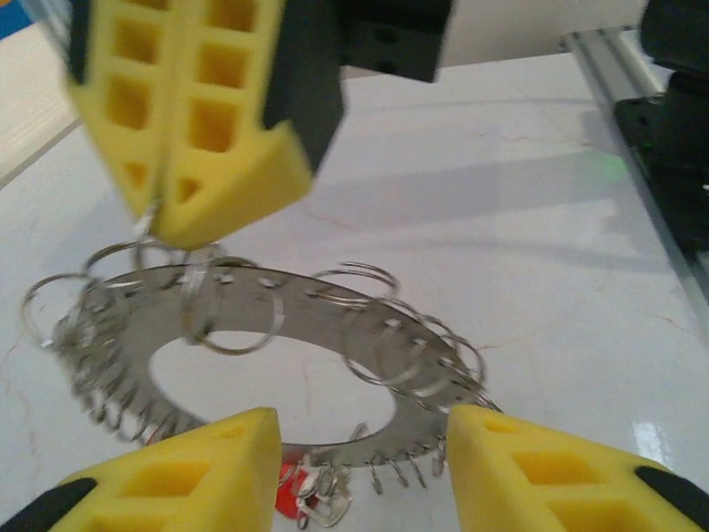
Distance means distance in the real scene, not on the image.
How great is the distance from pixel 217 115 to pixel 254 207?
0.074 ft

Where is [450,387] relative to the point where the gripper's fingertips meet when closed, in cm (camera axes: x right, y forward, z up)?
(2.4, 2.4, 0.2)

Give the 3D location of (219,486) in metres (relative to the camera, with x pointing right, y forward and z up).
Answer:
(-0.019, 0.062, -0.032)

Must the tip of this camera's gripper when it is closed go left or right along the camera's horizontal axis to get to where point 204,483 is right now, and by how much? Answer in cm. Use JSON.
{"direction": "left", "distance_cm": 2.4}

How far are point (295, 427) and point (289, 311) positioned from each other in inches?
6.38

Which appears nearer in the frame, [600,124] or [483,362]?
[483,362]

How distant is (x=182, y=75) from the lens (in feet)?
0.292

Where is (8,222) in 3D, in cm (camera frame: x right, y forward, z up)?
(-39.0, 48.5, 4.8)

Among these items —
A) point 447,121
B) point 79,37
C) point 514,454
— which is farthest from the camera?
point 447,121

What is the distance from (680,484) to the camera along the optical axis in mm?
60

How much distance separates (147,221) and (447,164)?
346mm

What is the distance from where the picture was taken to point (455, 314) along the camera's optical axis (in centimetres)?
28.1

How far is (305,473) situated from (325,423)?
3.3cm

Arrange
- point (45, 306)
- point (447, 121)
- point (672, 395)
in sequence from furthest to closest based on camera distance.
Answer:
point (447, 121), point (45, 306), point (672, 395)

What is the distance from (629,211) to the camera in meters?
0.317

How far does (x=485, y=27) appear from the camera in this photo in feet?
1.893

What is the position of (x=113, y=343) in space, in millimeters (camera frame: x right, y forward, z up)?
(-68, 121, -22)

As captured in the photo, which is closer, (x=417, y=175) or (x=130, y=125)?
(x=130, y=125)

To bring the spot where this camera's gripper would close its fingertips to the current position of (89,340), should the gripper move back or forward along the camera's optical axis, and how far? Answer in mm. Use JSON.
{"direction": "forward", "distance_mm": 24}

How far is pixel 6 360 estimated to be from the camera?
0.328 metres

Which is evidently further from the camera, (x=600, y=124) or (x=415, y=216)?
(x=600, y=124)

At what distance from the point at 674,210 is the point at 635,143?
0.288 feet

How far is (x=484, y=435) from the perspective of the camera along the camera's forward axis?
0.075 meters

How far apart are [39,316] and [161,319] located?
321 millimetres

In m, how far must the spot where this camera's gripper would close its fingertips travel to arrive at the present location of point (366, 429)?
0.155

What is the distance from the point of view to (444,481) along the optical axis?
0.212 meters

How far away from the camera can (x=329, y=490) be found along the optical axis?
0.215m
